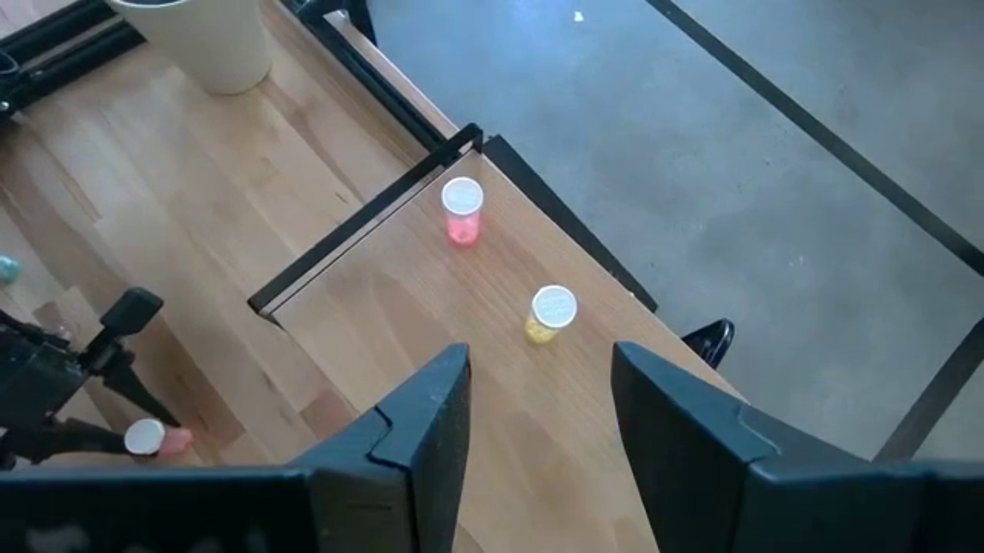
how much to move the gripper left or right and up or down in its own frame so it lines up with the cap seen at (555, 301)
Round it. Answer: 2 centimeters right; 6 centimeters down
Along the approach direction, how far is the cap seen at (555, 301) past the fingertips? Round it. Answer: 18 centimeters
